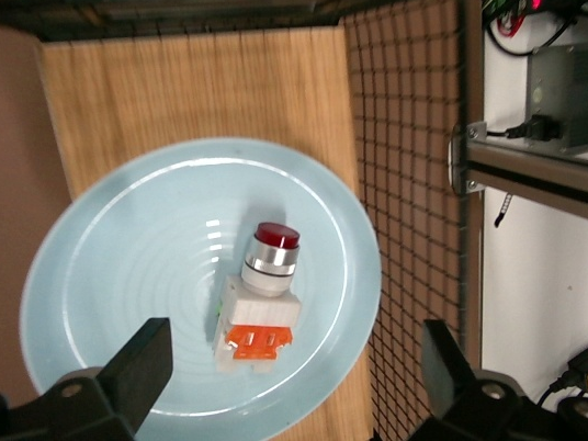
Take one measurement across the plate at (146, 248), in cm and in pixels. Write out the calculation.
Physical span ≈ 18.1 cm
Edges: (24, 289), (379, 289)
Span in pixels = 379 - 24 = 355 px
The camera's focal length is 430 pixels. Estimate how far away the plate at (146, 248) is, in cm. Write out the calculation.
Depth = focal length * physical span / span in pixels = 430 * 18.1 / 355 = 21.9 cm
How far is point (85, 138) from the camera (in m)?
0.199
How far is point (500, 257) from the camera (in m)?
0.548
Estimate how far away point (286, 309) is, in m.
0.229
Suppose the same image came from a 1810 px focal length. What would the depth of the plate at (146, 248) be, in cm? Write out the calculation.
Depth = focal length * physical span / span in pixels = 1810 * 18.1 / 355 = 92.3 cm
